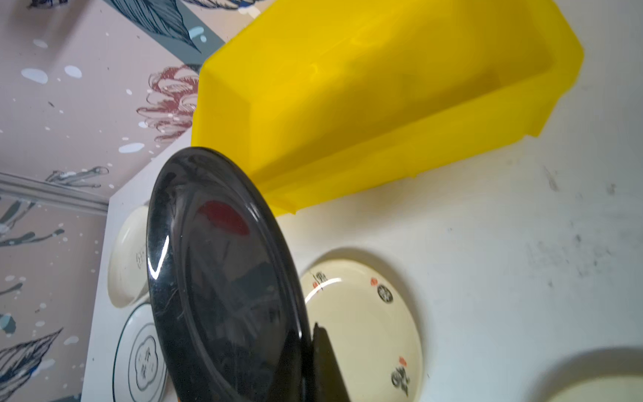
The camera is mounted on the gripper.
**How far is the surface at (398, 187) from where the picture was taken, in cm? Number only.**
28

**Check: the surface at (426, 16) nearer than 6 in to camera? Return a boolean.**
false

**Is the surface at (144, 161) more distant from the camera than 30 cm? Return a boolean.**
true

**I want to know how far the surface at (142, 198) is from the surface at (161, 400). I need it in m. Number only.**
0.41

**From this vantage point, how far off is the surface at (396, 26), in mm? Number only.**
320

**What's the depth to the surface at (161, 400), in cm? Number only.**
39

